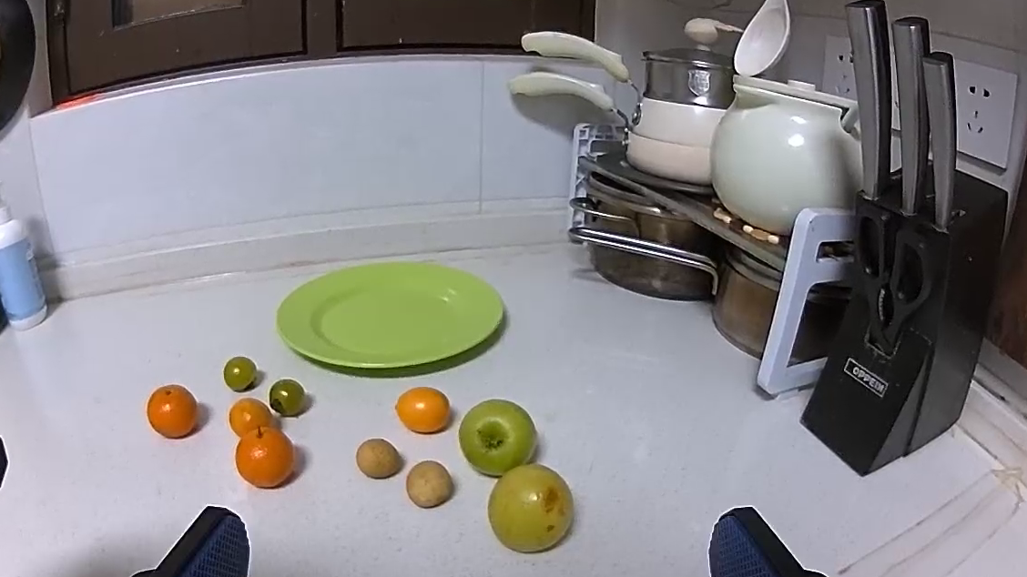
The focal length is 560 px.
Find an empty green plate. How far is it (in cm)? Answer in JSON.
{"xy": [390, 317], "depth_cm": 55.6}
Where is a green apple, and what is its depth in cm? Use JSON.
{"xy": [496, 435], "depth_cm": 35.1}
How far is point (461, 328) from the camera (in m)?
0.523
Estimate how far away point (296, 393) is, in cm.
41.2
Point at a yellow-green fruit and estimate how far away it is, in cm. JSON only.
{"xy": [530, 507], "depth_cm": 29.1}
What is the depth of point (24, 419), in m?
0.383
